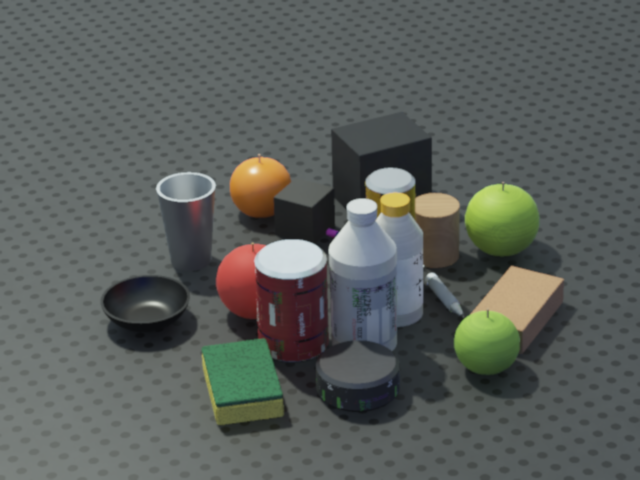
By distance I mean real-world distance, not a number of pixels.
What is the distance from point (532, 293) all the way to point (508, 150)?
37.8 centimetres

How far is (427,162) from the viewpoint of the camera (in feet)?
7.50

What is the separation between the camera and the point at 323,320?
2.04 m

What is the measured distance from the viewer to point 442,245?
7.172 feet

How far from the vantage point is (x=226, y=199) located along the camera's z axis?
92.41 inches

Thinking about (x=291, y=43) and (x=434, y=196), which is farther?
(x=291, y=43)

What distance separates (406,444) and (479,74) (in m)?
0.82

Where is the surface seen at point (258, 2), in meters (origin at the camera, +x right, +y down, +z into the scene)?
(-0.089, -0.343, 2.839)

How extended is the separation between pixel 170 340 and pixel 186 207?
15.8 centimetres

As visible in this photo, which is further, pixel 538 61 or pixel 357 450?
pixel 538 61

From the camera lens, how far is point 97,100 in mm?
2582

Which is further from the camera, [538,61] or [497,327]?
[538,61]

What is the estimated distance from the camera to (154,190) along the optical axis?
2371mm

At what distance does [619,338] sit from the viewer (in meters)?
2.07

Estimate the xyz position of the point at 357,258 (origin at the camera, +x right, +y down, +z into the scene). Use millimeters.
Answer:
(38, 19, 1990)

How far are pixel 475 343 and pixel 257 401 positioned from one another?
22.9 cm

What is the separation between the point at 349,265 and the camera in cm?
199.3
